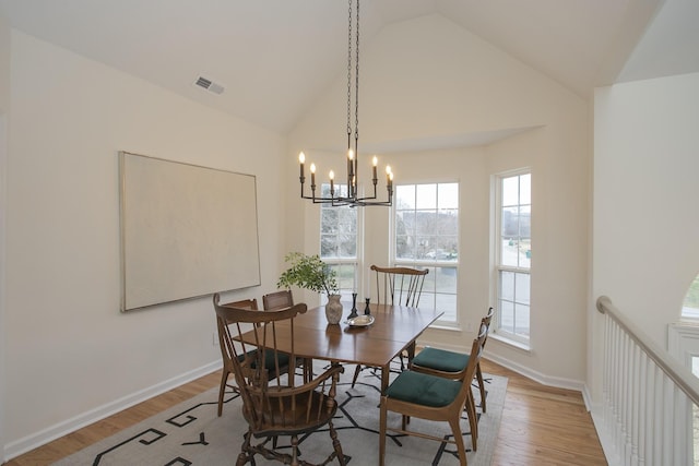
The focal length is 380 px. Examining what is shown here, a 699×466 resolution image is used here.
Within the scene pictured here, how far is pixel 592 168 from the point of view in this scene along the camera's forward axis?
10.0 ft

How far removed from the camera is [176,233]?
3.34 meters

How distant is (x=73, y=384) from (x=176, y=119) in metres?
2.22

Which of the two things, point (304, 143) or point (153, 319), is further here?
point (304, 143)

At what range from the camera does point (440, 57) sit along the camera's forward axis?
3.94 metres

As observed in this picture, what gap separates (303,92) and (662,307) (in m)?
3.85

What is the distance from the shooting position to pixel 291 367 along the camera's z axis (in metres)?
1.99

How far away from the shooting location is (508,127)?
3684 mm

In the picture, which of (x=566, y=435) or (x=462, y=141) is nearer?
(x=566, y=435)

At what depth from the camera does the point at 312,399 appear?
7.14 ft

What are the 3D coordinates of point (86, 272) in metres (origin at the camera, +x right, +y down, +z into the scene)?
(-1.88, 0.28, 2.75)

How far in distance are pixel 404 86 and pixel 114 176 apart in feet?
9.52

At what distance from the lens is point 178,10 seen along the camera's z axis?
278cm

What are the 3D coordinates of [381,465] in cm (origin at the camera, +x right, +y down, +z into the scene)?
(19, 134, 221)

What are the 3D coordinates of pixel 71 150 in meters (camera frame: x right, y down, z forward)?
(-1.92, -0.57, 2.65)

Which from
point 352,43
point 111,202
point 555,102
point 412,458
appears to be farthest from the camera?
point 352,43

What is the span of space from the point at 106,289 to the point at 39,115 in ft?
4.14

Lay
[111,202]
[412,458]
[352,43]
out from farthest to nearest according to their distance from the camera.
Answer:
[352,43] > [111,202] > [412,458]

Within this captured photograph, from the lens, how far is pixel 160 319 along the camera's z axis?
3.28 m

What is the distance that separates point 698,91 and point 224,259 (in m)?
4.17

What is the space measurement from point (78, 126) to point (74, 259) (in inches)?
36.7

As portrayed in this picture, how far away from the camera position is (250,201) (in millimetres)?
4180
